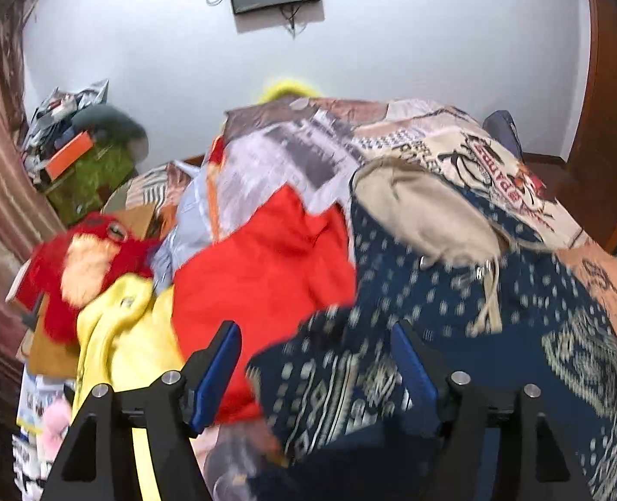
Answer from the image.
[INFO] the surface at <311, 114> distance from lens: 21.9 in
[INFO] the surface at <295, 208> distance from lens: 13.5 in
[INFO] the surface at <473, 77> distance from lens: 40.7 in
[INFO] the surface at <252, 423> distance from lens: 8.9 in
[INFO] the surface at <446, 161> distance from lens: 17.2 in
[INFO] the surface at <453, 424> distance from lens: 2.0 in
